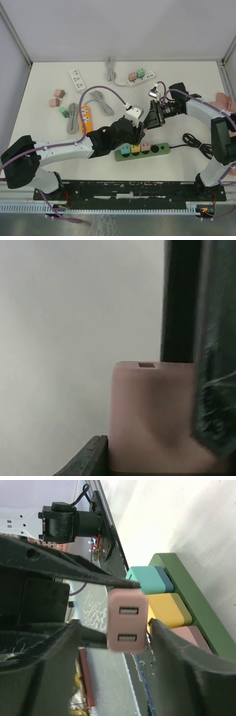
<question>For this image, is the spot at pixel 39,445 less than 20 centimeters away from the camera? True or false?</question>
<answer>False</answer>
<question>What depth does the camera see the spot at pixel 203,291 at in centimeters? Reply in plain English.</question>
<answer>The spot at pixel 203,291 appears at a camera distance of 9.3 centimeters.</answer>
<question>How far apart are the spot at pixel 67,399 and the spot at pixel 91,378 in real space, point to point in centimeters? Reply in plain English.</question>
<answer>The spot at pixel 67,399 and the spot at pixel 91,378 sit about 2.0 centimeters from each other.</answer>
<question>So how far is the pink plug @ 154,436 from the spot at pixel 203,291 in centimeters? Reply in plain English.</question>
<answer>The real-world distance between the pink plug @ 154,436 and the spot at pixel 203,291 is approximately 5.1 centimeters.</answer>
<question>Distance from the spot at pixel 33,359 to the spot at pixel 133,288 in centimeters? Reply in plain English.</question>
<answer>The distance of the spot at pixel 133,288 from the spot at pixel 33,359 is about 8.1 centimeters.</answer>
<question>how far away is the pink plug @ 154,436 from the camera in this shot
[centimeters] Reply in plain English.</question>
<answer>By my estimate, the pink plug @ 154,436 is 12.6 centimeters from the camera.</answer>
<question>camera to the spot at pixel 91,378 distance pls
[centimeters] Reply in plain English.</question>
<answer>Looking through the camera, the spot at pixel 91,378 is about 27.2 centimeters away.</answer>
<question>Tell me the distance between the camera and the spot at pixel 33,359. [centimeters] Reply in plain English.</question>
<answer>Relative to the camera, the spot at pixel 33,359 sits at a depth of 27.3 centimeters.</answer>
